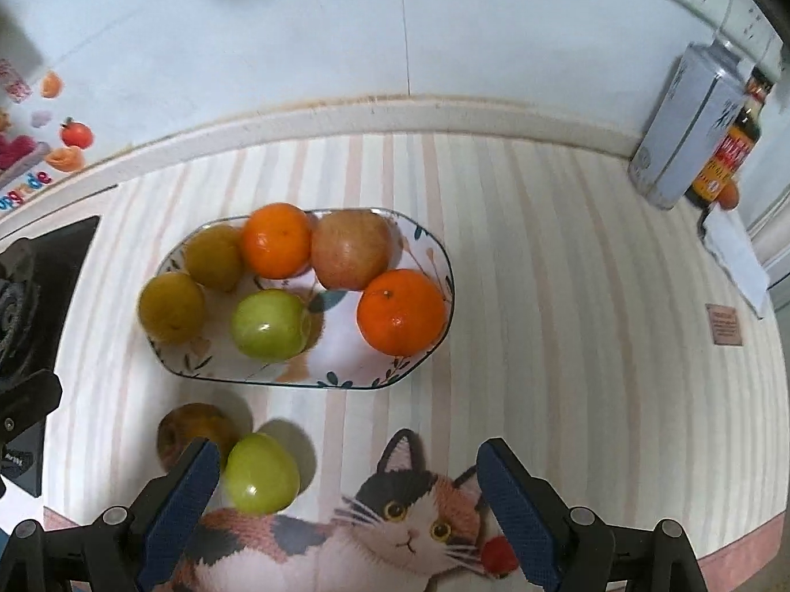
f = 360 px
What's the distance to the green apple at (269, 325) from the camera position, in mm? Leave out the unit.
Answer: 248
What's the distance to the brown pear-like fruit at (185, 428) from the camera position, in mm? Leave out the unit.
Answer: 234
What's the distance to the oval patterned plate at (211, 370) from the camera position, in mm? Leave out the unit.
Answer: 282
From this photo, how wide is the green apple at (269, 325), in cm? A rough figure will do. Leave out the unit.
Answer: 6
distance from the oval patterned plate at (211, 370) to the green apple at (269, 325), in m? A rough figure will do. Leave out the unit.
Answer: 0.08
